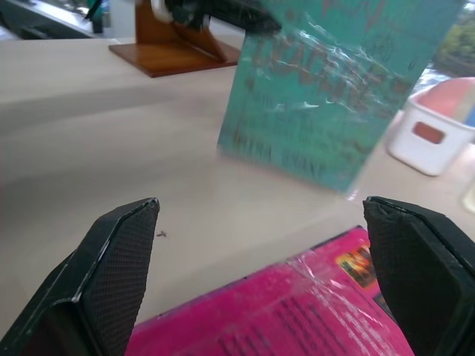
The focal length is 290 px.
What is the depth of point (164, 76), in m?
0.50
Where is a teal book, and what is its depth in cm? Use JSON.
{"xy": [334, 97], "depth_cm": 26.8}
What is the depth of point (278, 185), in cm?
29.0
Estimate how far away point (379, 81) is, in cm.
25.4
